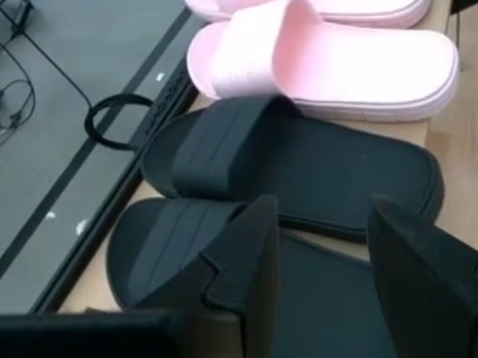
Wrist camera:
Q: How far does the strap at pixel 212,161 sit from the gripper fingertips?
A: 22.1 cm.
Q: lateral offset of the pink slide at pixel 358,73 from the gripper fingers?
A: 5.4 cm to the right.
Q: Please estimate how far the pink slide at pixel 358,73 lies ahead of the gripper tips along its pointing axis.
A: 27.4 cm.
